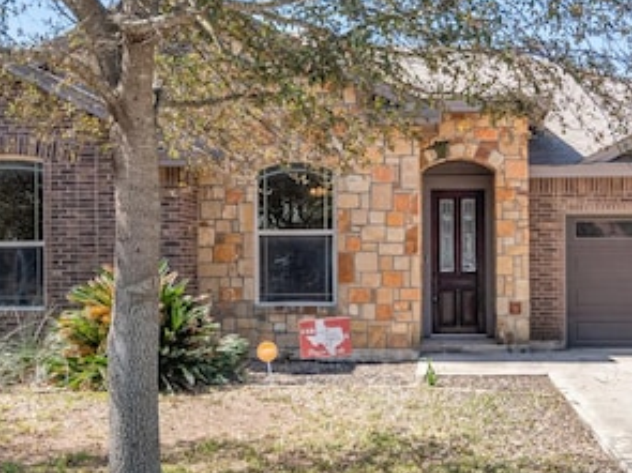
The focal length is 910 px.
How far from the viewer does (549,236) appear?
45.3 feet

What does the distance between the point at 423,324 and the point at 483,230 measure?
5.70ft

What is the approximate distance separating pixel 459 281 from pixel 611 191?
2.73m

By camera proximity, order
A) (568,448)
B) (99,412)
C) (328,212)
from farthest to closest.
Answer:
(328,212), (99,412), (568,448)

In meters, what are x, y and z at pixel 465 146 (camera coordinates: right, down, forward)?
(2.20, -1.31, 13.22)

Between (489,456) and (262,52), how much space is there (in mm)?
3678

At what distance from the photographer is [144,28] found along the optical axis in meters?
4.82

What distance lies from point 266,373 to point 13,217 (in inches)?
173

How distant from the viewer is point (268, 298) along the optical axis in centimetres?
1314

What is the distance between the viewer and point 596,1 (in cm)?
516

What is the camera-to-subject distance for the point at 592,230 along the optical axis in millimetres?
14091

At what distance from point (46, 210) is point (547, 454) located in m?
8.47

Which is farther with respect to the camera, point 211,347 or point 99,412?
point 211,347

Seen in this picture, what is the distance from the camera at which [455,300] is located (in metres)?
14.2

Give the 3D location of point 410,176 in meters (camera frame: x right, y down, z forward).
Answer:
(1.34, -0.84, 12.82)

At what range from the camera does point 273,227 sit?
13136 millimetres

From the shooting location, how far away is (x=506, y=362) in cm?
1223

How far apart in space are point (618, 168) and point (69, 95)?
9.86 meters

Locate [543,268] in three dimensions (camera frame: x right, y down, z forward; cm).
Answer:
(350, 50, 1377)

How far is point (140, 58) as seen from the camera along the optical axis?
5121mm

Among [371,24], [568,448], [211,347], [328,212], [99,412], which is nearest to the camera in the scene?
[371,24]

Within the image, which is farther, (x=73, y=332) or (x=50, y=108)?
(x=73, y=332)
